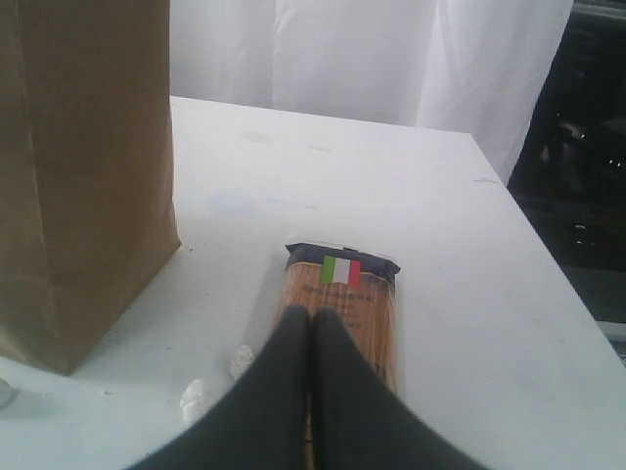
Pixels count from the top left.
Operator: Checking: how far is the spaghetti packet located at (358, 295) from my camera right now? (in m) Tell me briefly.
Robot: The camera is 0.337 meters from the spaghetti packet located at (358, 295).
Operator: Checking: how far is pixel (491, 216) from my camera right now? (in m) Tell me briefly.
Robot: The camera is 0.511 meters from pixel (491, 216).
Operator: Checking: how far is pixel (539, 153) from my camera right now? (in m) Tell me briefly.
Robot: The camera is 1.639 meters from pixel (539, 153).
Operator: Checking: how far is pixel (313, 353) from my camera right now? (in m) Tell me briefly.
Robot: The camera is 0.105 meters from pixel (313, 353).
